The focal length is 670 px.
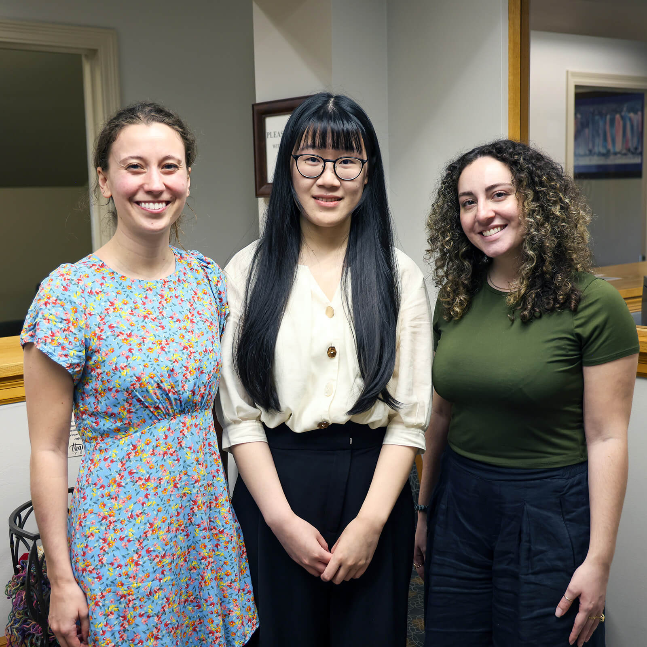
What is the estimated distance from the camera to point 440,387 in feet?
4.58

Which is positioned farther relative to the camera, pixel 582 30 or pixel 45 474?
pixel 582 30

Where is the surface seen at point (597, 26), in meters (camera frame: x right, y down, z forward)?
(0.88, -0.96, 2.17)

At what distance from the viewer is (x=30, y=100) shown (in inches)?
214

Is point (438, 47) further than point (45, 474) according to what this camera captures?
Yes

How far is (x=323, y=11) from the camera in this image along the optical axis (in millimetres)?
2758

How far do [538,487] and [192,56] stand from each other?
11.8ft

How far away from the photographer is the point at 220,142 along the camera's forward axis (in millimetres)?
4215

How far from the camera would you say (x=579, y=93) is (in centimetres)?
226

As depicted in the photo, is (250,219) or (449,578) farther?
(250,219)

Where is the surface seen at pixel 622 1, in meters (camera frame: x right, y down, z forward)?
(0.93, -1.01, 2.11)

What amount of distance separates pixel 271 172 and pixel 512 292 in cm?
199

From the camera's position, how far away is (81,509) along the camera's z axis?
1.17 meters

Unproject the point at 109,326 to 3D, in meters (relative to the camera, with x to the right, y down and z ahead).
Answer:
(-0.36, 0.01, 1.14)

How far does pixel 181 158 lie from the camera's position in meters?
1.25

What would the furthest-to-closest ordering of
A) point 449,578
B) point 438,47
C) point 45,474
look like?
point 438,47
point 449,578
point 45,474

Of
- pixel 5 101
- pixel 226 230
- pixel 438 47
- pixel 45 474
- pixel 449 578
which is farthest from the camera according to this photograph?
pixel 5 101

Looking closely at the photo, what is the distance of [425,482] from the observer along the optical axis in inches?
61.7

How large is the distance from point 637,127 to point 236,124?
2671mm

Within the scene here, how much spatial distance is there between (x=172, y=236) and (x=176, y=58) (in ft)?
9.09

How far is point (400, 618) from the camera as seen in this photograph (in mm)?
1387

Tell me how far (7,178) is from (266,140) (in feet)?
12.4

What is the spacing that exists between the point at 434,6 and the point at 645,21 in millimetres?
858
